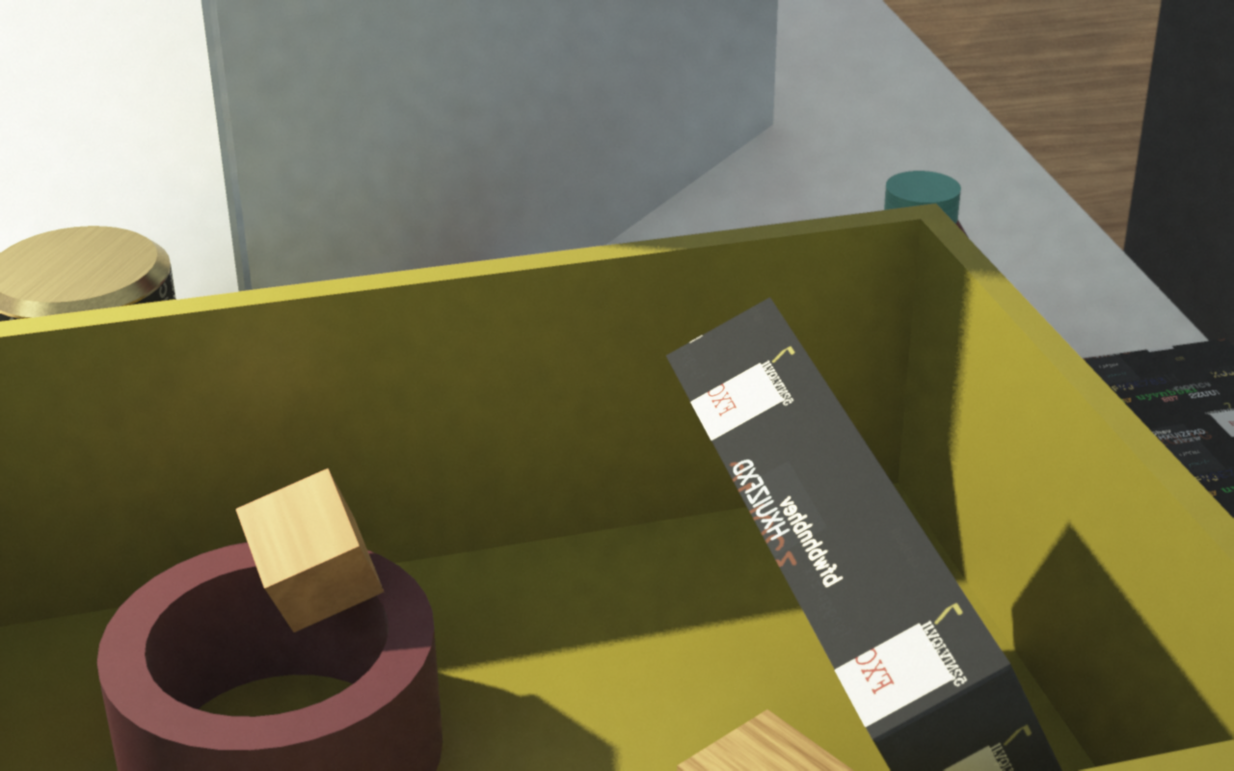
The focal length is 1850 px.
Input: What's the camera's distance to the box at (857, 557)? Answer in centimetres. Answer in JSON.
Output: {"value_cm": 48.5}
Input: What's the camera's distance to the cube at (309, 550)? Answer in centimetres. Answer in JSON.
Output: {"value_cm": 57.7}
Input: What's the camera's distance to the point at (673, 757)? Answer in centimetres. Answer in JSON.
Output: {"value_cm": 60.4}
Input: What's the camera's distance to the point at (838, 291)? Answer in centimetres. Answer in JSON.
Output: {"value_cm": 68.5}
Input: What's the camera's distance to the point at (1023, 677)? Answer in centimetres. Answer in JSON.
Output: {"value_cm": 63.7}
